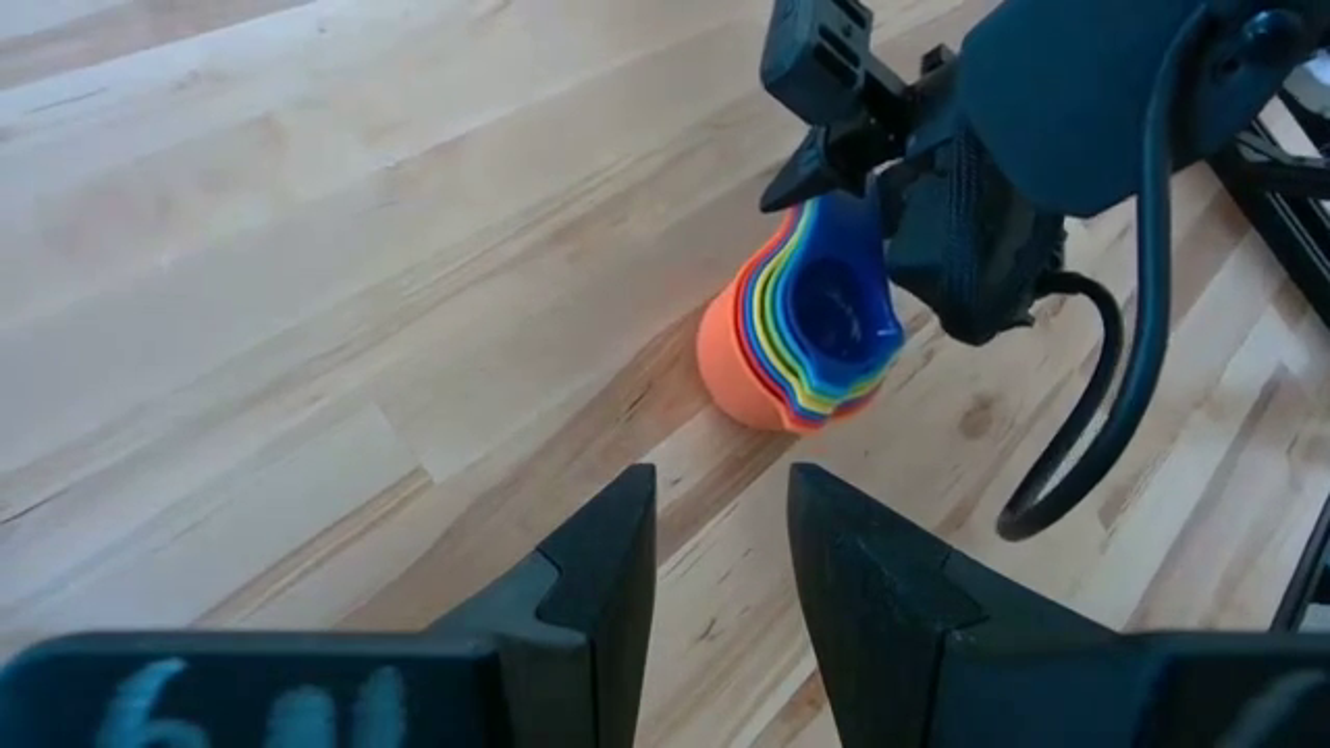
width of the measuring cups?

approx. 9.4 cm

